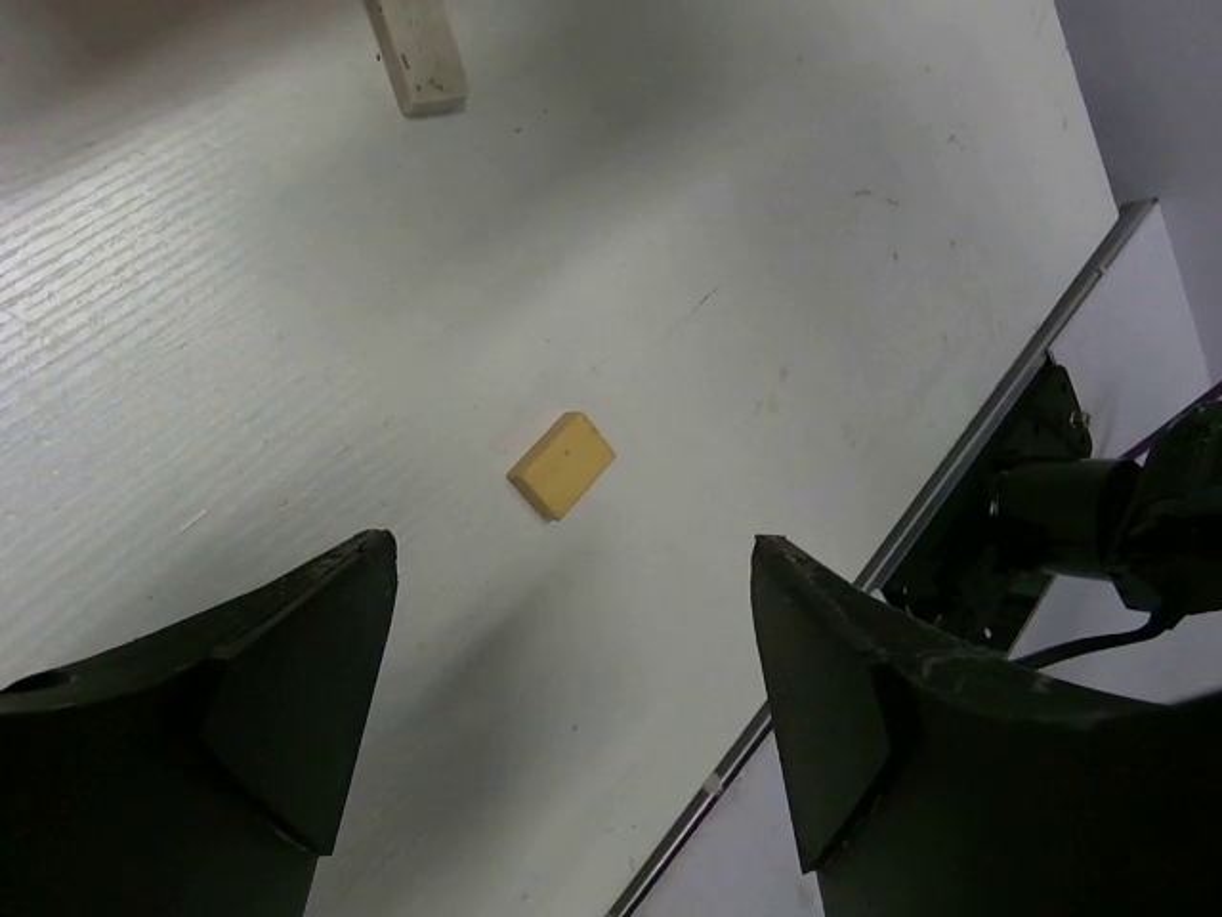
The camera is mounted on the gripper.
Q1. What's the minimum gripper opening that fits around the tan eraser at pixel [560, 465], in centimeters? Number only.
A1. 2.3

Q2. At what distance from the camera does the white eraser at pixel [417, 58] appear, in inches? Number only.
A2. 8.8

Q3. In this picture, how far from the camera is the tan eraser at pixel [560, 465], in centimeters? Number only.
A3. 25.3

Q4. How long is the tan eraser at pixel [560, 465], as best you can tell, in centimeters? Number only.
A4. 3.5

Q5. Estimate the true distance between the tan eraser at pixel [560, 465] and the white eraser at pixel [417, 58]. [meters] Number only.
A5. 0.132

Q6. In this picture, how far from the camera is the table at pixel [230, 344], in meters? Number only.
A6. 0.208

